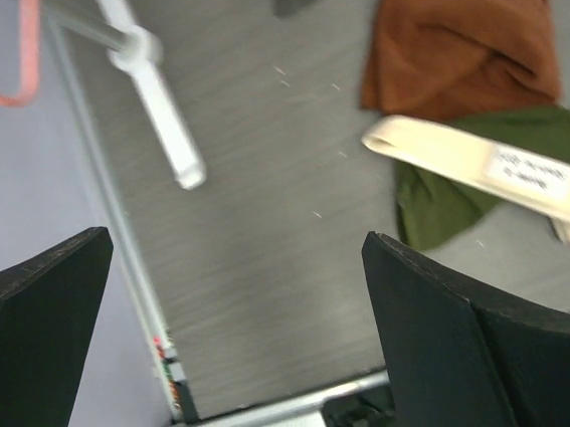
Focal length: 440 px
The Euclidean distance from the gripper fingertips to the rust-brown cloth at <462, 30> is 336 mm.
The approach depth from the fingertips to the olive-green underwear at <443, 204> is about 160 mm.
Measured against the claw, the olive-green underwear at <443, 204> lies right.
